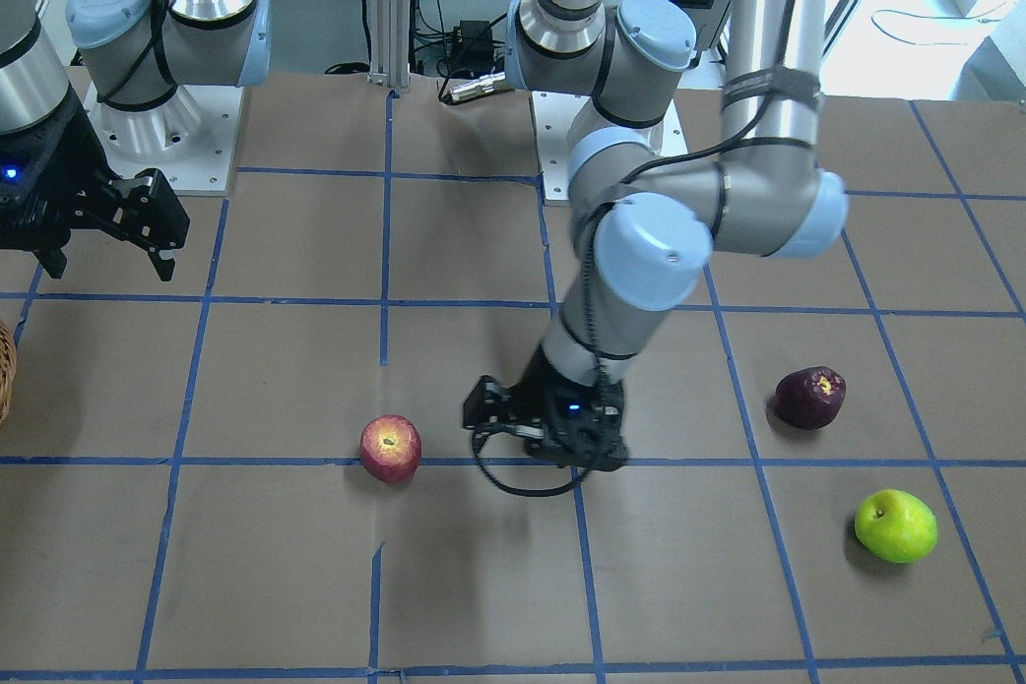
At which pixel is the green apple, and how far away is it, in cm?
(896, 526), 76.8 cm
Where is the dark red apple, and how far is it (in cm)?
(805, 399), 85.0 cm
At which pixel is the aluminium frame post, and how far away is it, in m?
(387, 21), 1.090 m
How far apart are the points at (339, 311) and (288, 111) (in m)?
0.418
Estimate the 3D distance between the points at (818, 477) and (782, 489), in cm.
5.2
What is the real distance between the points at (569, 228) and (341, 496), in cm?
53.2
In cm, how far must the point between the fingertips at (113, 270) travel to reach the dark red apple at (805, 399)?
78.8
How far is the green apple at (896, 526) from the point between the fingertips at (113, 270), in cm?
85.1
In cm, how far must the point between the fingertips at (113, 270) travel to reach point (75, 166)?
13.9
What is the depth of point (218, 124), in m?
1.107
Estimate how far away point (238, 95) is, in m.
1.144
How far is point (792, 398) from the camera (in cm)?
86.4
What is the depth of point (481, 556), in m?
0.801
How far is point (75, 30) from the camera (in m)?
0.897
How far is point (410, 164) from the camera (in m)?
1.106
